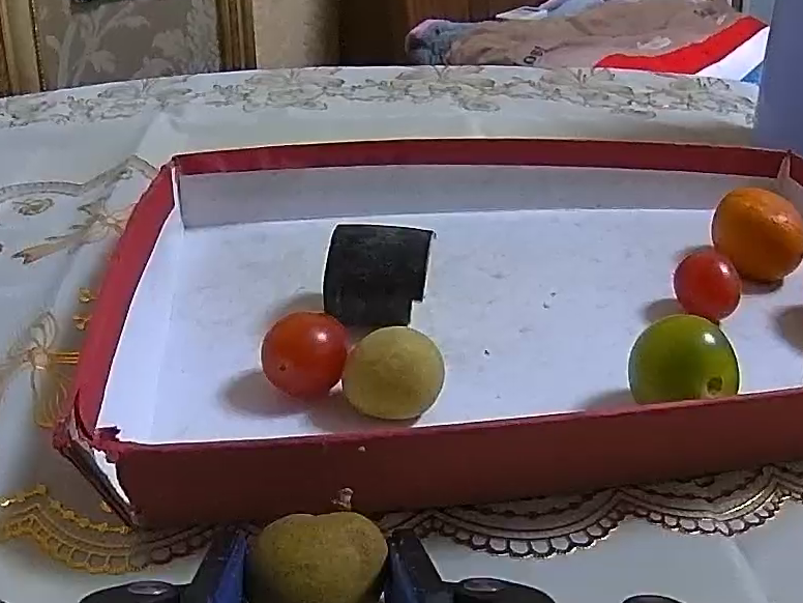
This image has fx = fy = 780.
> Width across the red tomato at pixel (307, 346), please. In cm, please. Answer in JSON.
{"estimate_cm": 2.5}
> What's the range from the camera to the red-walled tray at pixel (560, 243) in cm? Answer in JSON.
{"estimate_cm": 32.0}
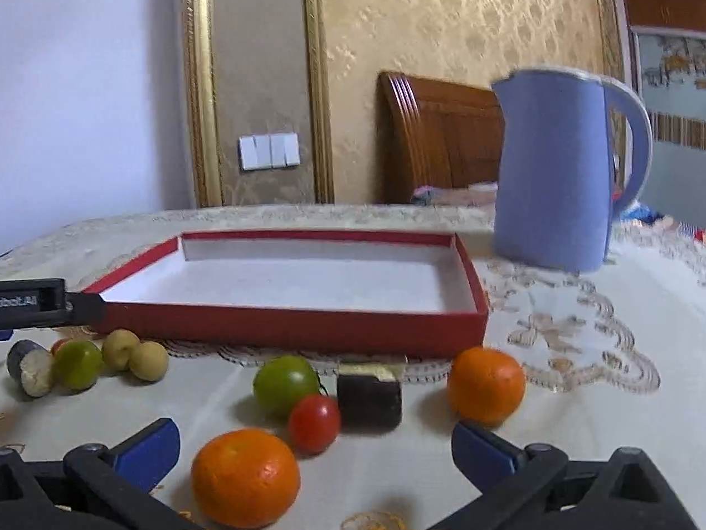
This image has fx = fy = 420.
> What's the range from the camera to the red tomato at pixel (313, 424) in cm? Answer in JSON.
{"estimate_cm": 18.8}
